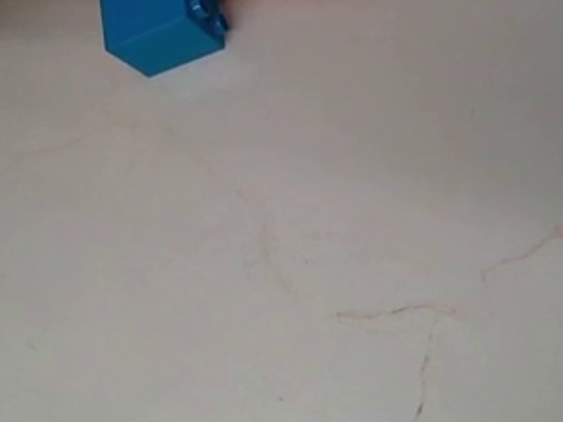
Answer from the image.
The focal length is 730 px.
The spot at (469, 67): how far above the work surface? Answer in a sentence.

The spot at (469, 67) is 0.0 inches above the work surface.

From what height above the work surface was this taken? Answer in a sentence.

The camera is 10.0 inches above the work surface.

